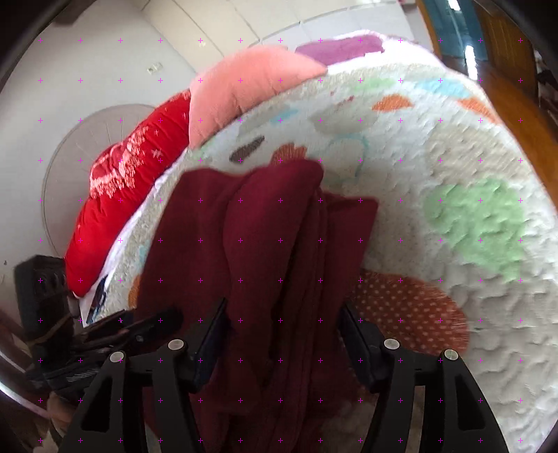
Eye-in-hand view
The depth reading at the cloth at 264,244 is 11.5 centimetres.
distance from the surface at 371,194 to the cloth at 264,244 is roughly 11.9 centimetres
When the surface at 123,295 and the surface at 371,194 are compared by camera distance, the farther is the surface at 123,295.
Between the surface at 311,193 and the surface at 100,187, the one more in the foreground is the surface at 311,193.
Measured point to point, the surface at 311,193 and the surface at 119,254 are 62.0 centimetres apart.
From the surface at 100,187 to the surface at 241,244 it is 71.2 centimetres.
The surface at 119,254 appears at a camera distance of 50.3 centimetres.
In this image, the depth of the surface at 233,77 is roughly 41.3 centimetres.
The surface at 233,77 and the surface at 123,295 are 56.8 centimetres apart.
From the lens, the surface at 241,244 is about 12.2 centimetres away.
